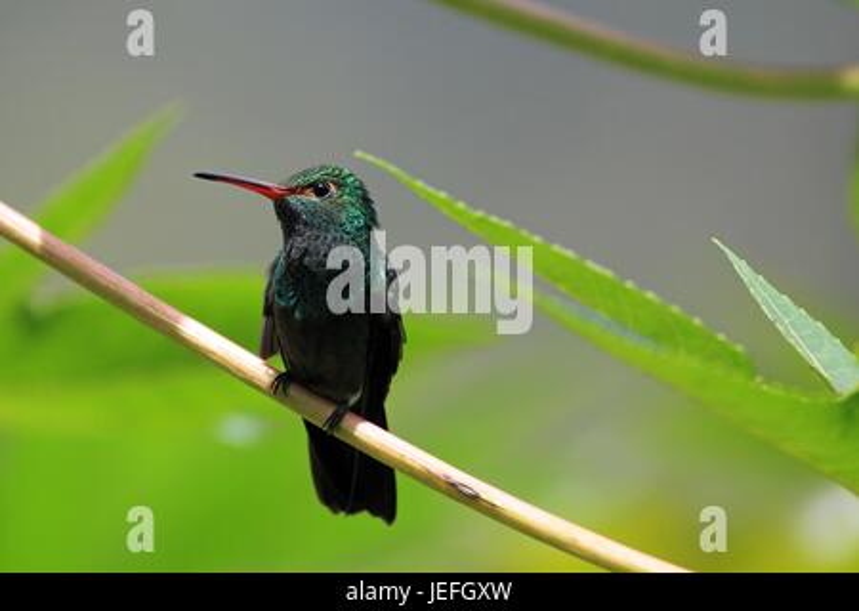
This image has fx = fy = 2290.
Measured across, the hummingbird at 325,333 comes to 3.0 centimeters.
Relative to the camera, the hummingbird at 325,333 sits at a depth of 48.8 centimeters.
